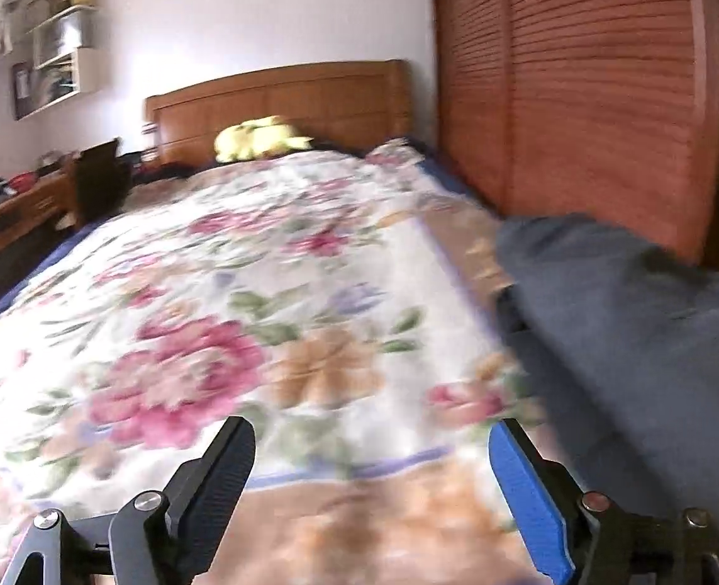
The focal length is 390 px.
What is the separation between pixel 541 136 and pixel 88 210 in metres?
1.553

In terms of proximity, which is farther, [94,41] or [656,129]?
[94,41]

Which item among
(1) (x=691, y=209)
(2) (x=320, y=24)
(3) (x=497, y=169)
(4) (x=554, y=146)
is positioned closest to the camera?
(1) (x=691, y=209)

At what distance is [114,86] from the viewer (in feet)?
5.230

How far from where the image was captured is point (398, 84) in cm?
175.4

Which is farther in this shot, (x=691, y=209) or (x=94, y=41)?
(x=94, y=41)

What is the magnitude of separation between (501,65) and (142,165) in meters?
1.747

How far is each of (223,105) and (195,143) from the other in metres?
0.234

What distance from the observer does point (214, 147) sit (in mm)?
1749

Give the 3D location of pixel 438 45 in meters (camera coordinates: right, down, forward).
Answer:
(0.335, -1.087, 1.422)

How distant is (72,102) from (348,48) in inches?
63.41

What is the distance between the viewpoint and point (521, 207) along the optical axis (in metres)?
0.996

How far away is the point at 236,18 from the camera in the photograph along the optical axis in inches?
61.22

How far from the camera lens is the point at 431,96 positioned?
184.4 cm

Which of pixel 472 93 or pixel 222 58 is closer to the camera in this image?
pixel 472 93

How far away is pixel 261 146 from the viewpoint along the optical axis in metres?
1.622

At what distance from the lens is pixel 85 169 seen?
1.157 metres

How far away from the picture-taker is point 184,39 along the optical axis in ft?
5.125

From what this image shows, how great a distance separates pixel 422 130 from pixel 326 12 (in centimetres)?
82.8

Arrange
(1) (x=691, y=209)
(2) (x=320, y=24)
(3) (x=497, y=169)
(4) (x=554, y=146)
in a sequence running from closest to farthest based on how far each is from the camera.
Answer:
(1) (x=691, y=209)
(4) (x=554, y=146)
(3) (x=497, y=169)
(2) (x=320, y=24)

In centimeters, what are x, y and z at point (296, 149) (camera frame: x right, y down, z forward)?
(-28.7, -64.7, 165.6)

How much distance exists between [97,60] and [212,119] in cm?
89.1

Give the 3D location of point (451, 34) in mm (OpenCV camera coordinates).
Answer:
(354, -1036, 1268)
